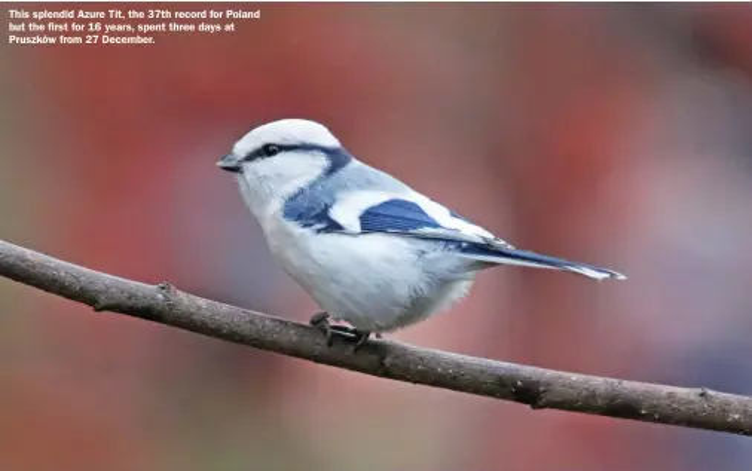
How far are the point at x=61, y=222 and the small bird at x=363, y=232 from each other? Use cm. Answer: 16.4 cm
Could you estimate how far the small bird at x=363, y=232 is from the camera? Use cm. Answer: 42.3 cm
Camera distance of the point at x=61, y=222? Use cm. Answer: 54.2 cm
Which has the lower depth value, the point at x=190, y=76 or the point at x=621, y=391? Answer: the point at x=621, y=391
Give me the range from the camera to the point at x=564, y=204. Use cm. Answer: 56.3 cm
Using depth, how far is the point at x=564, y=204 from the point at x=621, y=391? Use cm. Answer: 15.9 cm
